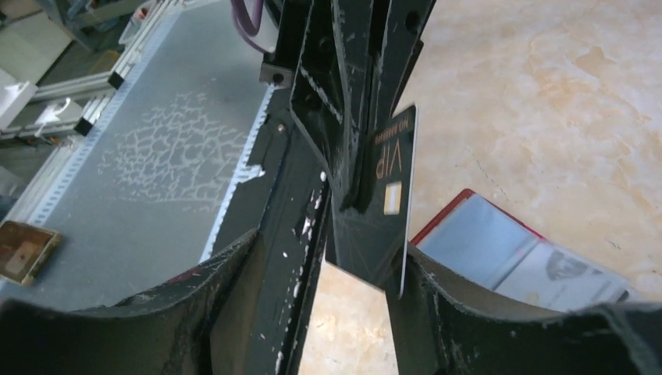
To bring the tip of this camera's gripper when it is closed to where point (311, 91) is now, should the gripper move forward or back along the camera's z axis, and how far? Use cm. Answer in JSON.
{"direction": "forward", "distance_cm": 2.1}

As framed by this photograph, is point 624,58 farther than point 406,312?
Yes

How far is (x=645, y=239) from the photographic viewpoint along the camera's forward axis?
0.785 feet

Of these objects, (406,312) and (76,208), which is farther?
(76,208)

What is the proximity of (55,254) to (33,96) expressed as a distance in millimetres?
567

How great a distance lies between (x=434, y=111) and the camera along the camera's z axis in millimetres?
368

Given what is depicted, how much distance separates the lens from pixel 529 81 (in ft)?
1.12

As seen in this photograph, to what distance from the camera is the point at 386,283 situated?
0.11 m

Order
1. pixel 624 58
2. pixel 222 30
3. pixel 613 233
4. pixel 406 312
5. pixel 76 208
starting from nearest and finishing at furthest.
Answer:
pixel 406 312 → pixel 613 233 → pixel 624 58 → pixel 76 208 → pixel 222 30

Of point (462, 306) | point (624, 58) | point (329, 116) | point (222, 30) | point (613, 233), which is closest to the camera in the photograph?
point (462, 306)

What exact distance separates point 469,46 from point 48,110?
84.6cm

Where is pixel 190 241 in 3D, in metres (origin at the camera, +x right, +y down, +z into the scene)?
(-0.166, 0.060, 0.395)

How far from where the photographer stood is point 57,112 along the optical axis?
689 millimetres

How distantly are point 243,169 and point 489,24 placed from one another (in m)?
0.35

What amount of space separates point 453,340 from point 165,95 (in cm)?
64.8

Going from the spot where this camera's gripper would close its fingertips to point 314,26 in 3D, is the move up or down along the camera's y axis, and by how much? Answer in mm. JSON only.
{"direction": "up", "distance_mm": 97}

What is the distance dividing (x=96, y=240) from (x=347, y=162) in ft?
1.55

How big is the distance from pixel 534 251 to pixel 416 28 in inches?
7.73

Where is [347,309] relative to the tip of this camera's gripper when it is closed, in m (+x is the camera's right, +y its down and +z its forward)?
(0.018, 0.084, 0.144)

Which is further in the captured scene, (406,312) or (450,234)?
(450,234)

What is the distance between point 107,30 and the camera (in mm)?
3457

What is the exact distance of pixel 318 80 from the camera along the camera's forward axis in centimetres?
16.5

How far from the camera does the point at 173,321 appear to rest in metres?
0.06

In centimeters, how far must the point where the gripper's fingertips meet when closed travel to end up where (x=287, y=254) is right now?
20.3

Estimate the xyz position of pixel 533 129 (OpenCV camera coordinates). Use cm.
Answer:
(19.0, -5.7, 31.5)

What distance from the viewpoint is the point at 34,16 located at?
345.7cm

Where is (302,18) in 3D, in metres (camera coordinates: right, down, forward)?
(-0.015, -0.089, 0.175)
